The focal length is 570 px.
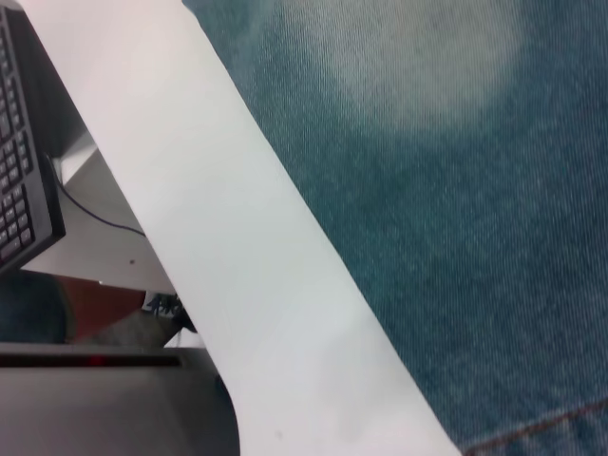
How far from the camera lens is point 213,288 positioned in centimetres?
26.7

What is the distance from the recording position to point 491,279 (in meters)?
0.20

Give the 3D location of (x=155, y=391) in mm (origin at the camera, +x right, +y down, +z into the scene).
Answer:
(-152, 160, 569)

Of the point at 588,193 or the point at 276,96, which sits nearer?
the point at 588,193

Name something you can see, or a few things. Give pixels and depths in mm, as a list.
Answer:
- black keyboard [24, 161]: 605 mm

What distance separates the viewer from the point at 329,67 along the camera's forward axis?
0.831 feet

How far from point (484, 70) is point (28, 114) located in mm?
536

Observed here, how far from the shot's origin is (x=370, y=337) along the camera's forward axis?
0.22 metres

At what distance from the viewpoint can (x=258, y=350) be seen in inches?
9.79

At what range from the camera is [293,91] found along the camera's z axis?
0.856 feet

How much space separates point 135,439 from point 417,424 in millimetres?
359

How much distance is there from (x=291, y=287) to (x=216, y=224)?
0.174ft

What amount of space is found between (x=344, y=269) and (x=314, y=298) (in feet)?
0.06

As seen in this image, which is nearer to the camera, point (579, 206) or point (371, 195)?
point (579, 206)

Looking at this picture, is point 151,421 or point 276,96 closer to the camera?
point 276,96

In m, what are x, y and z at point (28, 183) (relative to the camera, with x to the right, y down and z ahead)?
(-0.288, -0.047, 0.595)

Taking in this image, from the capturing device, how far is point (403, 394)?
0.21 meters

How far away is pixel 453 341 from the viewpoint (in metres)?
0.21
